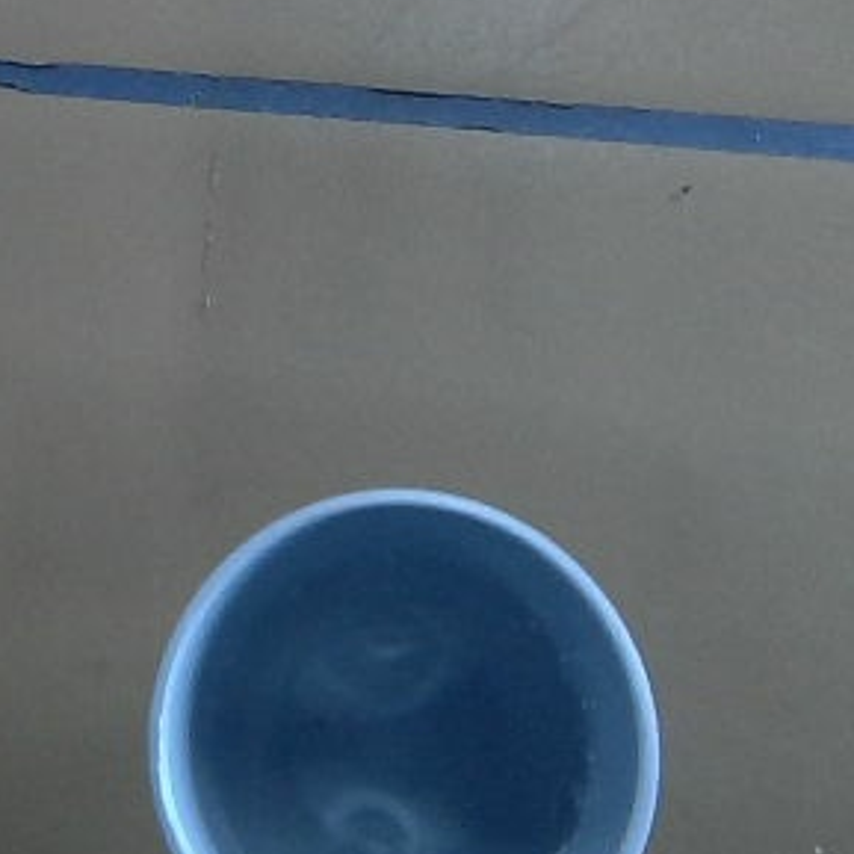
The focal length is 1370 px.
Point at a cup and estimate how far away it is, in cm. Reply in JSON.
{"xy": [409, 752], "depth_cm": 29.1}
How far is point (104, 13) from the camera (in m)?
0.38
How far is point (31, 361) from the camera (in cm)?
34.9
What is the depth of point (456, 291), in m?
0.34
